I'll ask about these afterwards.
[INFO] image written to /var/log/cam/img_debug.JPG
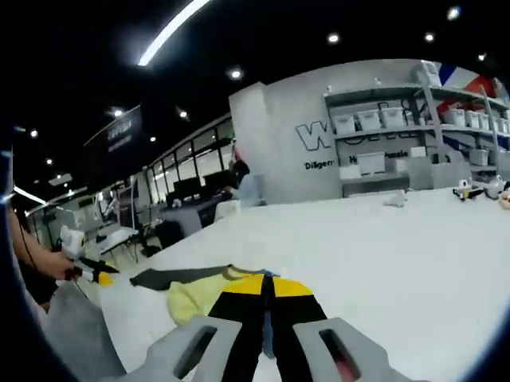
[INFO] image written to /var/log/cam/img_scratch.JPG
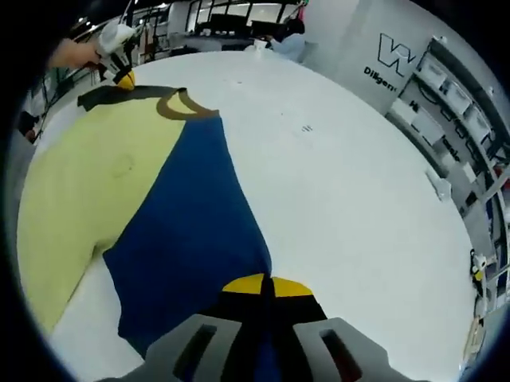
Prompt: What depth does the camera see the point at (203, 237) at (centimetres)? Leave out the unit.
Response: 12

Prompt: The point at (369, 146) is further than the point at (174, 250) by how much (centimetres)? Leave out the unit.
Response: 19

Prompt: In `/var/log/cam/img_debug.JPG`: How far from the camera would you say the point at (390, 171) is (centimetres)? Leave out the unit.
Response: 173

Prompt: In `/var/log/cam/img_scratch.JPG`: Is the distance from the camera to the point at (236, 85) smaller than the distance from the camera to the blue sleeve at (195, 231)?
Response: No

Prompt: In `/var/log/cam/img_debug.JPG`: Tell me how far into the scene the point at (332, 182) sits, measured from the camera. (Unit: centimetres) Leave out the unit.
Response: 254

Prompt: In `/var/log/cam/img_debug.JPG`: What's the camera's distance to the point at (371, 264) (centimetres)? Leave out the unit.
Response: 34

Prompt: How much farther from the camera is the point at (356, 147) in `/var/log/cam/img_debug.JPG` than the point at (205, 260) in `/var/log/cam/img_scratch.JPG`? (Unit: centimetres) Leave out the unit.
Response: 211

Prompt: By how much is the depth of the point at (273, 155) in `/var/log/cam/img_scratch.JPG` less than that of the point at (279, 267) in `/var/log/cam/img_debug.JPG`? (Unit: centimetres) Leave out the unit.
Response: 26

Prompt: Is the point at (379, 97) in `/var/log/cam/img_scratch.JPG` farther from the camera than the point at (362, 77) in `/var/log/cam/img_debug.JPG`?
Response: No

